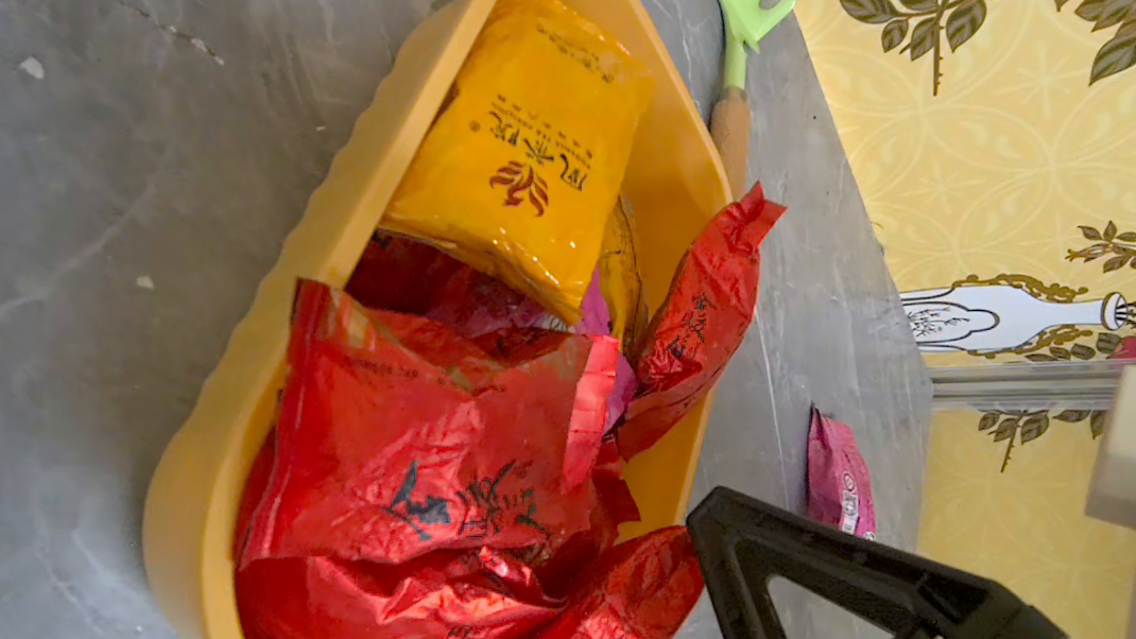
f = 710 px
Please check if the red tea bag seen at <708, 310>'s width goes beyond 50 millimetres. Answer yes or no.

no

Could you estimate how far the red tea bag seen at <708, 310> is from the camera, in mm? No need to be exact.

251 millimetres

